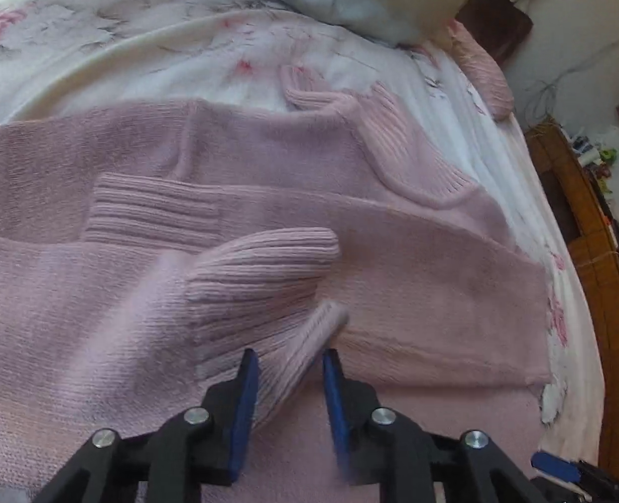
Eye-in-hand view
Q1. What's the spatial distance between the pink knit sweater near <38, 306> and the ribbed cuff near <154, 211>?
A1. Roughly 2.8 in.

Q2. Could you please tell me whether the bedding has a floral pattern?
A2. Yes, it does.

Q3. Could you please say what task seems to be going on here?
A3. The robot or hand-held gripper seems to be folding a garment on a bed.

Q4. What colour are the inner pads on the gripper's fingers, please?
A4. The inner pads are blue.

Q5. What's the 3D distance point <151, 368> to point <438, 115>?
A5. Roughly 18.0 in.

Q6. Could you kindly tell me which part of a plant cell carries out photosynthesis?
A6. The chloroplast

